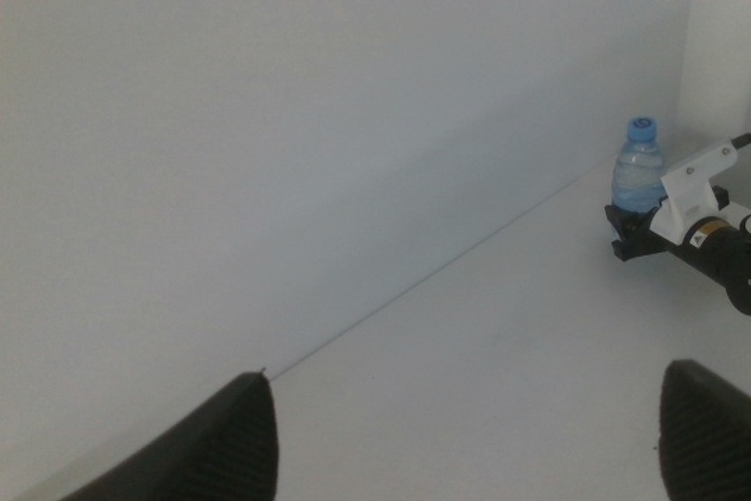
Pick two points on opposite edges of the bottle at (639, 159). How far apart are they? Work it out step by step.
Real span: about 11.2 cm
Opposite edges: (637, 212), (642, 116)
Span in pixels = sqrt((642 - 637)^2 + (212 - 116)^2) = 96 px
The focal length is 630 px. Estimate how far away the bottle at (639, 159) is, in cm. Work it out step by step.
Distance from the camera = focal length * real span / span in pixels = 630 * 11.2 / 96 = 73.5 cm
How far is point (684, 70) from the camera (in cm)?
97.0
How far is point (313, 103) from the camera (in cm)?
58.1
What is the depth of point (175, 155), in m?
0.52
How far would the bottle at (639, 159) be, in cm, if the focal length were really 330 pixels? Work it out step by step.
Distance from the camera = focal length * real span / span in pixels = 330 * 11.2 / 96 = 38.5 cm
